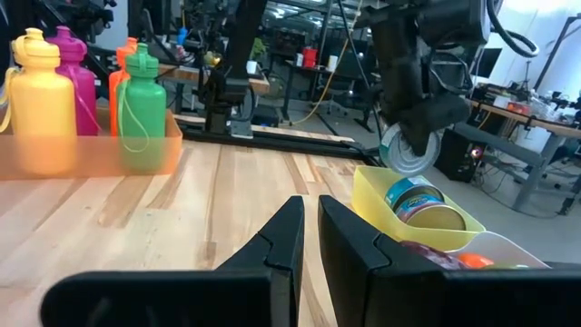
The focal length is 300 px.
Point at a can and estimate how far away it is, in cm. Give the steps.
Location: (424, 213)
Edge pixels: (398, 209), (459, 213)
Apparent size = √((459 − 398)² + (213 − 209)²) = 61 px
True size ≈ 7.7 cm
Depth = focal length × true size / apparent size = 300 × 7.7 / 61 = 37.9 cm
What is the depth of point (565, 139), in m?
2.644
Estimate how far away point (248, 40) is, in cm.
57.9
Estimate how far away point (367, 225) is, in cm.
7.9
